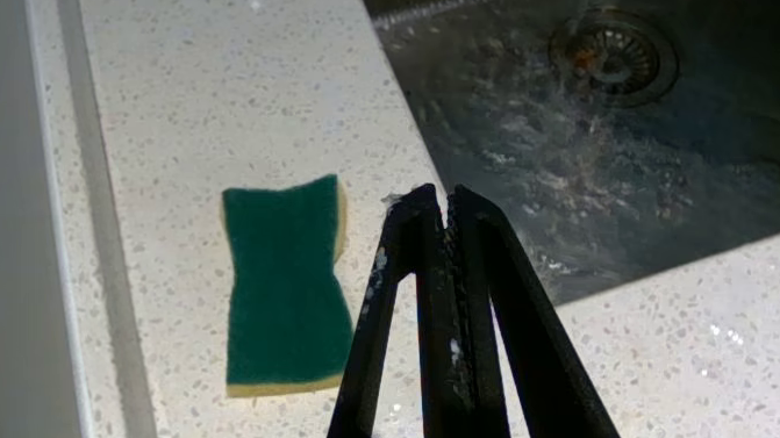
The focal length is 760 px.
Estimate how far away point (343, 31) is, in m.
0.41
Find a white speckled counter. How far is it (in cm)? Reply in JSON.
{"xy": [217, 54], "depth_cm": 41.0}
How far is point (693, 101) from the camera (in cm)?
68.0
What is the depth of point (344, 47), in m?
0.41
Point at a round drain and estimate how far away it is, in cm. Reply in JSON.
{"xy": [613, 57], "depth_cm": 70.2}
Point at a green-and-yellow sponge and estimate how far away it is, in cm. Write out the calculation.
Pixel: (284, 286)
Edge pixels: (231, 287), (340, 284)
Size in pixels = √((340 − 231)² + (287 − 284)²) = 109 px
True size ≈ 4.9 cm
Depth = focal length × true size / size in pixels = 760 × 4.9 / 109 = 34.2 cm
